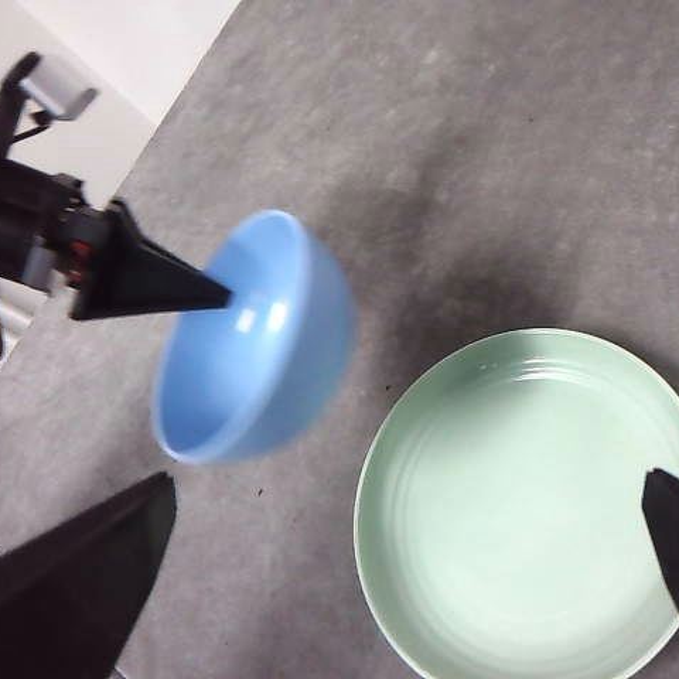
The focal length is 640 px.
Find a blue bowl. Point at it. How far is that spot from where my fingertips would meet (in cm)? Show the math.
Where the fingertips would meet: at (413, 490), depth ≈ 12.3 cm
Blue bowl: at (251, 368), depth ≈ 41.5 cm
Forward = object depth - fingertip depth = 41.5 - 12.3 = 29.2 cm
Right of the fingertips ≈ -10.4 cm
Down from the fingertips ≈ -1.0 cm
Distance = √(forward² + right² + down²) = √(29.2² + (-10.4)² + (-1.0)²) = 31.0 cm
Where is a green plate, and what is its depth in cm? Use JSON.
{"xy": [505, 558], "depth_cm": 34.5}
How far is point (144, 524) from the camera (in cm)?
11.0
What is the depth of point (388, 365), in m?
0.455
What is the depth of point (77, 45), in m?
1.114
